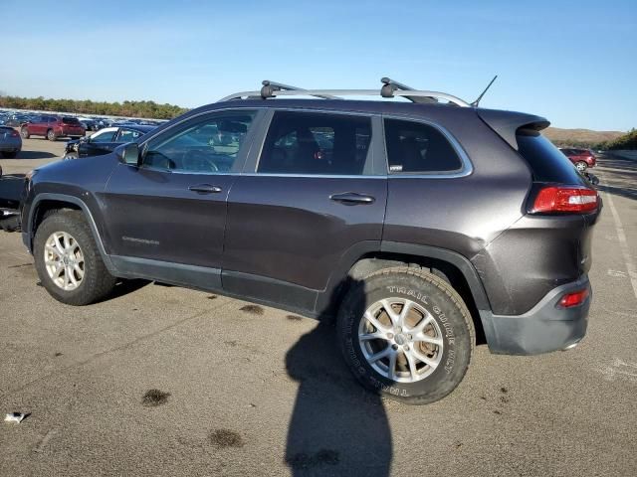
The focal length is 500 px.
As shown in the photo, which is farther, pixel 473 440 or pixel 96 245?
pixel 96 245

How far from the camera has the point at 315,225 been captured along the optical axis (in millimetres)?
3189

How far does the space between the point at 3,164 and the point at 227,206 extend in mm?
16249

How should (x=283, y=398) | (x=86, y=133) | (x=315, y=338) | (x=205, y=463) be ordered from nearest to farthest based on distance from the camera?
(x=205, y=463) → (x=283, y=398) → (x=315, y=338) → (x=86, y=133)

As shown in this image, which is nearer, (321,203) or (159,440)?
(159,440)

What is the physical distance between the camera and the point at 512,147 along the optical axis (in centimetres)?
291

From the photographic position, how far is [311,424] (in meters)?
2.84

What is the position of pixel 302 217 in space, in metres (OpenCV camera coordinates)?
(-0.11, -0.14, 3.23)

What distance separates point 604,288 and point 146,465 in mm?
5487

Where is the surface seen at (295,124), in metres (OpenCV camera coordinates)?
(-0.17, -0.81, 3.53)

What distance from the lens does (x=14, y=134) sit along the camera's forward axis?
61.5 ft

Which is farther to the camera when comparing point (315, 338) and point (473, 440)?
point (315, 338)

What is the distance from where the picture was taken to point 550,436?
2.84 meters

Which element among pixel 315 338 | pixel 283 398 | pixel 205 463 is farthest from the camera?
pixel 315 338

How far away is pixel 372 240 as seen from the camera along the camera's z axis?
10.0 feet

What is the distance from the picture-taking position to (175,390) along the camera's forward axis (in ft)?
10.2

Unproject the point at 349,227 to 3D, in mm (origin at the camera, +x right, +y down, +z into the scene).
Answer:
(194, -71, 3088)

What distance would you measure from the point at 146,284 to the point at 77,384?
6.65 ft

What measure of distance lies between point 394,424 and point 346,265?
0.99 meters

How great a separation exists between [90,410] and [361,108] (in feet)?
8.16

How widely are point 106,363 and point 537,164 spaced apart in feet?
10.0

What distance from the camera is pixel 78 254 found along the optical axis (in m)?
4.26

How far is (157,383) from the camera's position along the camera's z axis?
10.4 feet
